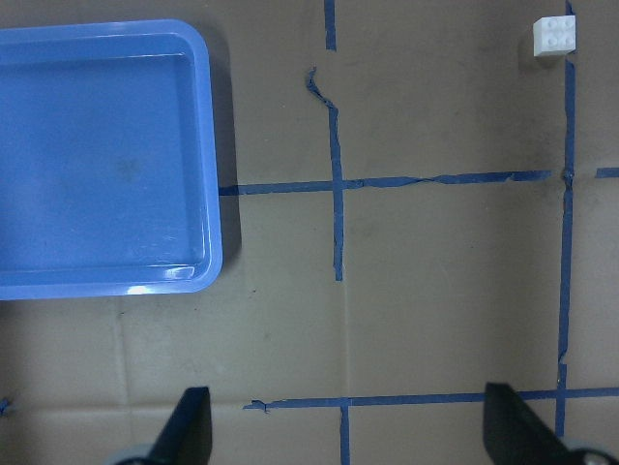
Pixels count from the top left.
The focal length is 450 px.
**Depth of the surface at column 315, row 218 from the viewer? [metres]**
0.475 metres or so.

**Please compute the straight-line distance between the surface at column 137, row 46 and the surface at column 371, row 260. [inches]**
I get 12.6 inches.

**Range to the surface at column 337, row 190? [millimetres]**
Depth: 471 millimetres.

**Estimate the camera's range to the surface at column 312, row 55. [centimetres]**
The camera is 45.4 centimetres from the surface at column 312, row 55.

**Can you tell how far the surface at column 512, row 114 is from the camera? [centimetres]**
It's roughly 45.7 centimetres from the lens.

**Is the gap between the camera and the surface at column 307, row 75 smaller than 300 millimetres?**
no

